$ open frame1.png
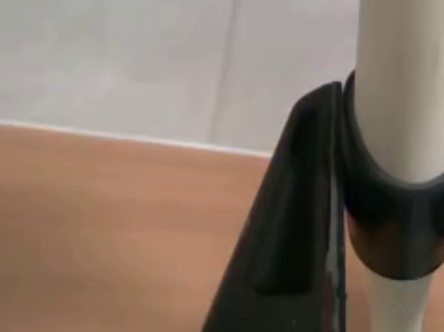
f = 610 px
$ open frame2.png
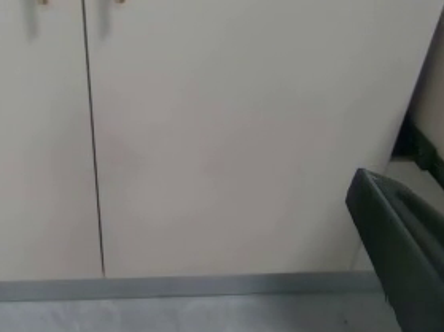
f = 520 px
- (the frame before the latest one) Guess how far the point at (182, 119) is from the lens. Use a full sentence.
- Along the camera's viewing axis, the point at (182, 119) is 0.725 m out.
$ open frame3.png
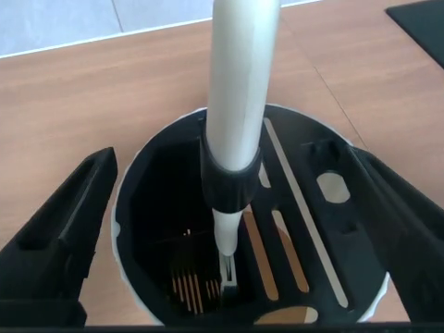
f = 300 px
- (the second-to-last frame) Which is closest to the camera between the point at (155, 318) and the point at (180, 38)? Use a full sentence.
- From the camera's viewpoint, the closer of the point at (155, 318) and the point at (180, 38) is the point at (180, 38).
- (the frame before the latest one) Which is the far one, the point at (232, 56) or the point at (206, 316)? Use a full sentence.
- Between the point at (232, 56) and the point at (206, 316), the object deeper in the scene is the point at (206, 316).
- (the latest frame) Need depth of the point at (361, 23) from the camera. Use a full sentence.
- The point at (361, 23) appears at a camera distance of 0.611 m.
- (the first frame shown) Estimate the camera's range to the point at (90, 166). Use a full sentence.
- Relative to the camera, the point at (90, 166) sits at a depth of 0.707 m.
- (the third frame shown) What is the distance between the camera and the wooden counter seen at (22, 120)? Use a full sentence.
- The camera sees the wooden counter seen at (22, 120) at a depth of 0.453 m.
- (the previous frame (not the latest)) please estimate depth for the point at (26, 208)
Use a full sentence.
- The camera sees the point at (26, 208) at a depth of 0.737 m.
